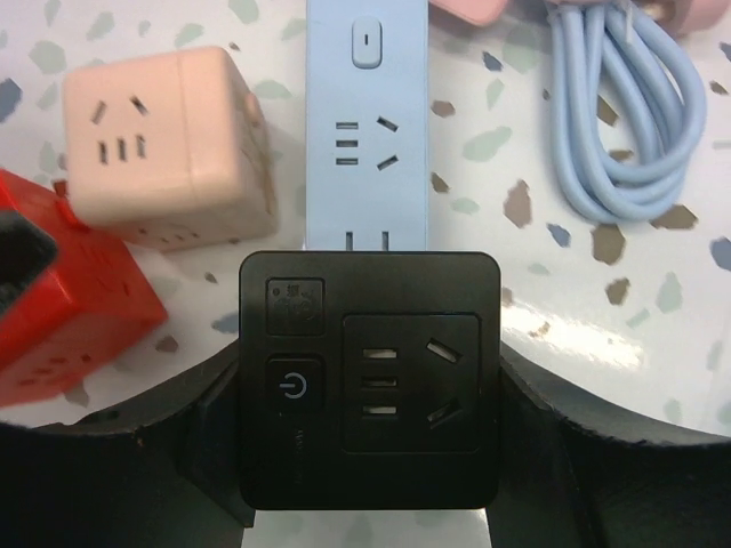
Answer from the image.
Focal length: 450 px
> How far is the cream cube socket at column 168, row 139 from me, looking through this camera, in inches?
approximately 5.6in
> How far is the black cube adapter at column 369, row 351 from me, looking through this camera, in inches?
approximately 3.9in
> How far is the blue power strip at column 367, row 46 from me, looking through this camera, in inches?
approximately 6.1in
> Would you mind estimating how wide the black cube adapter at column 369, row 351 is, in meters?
approximately 0.057m
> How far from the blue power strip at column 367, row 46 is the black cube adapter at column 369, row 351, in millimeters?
approximately 112mm
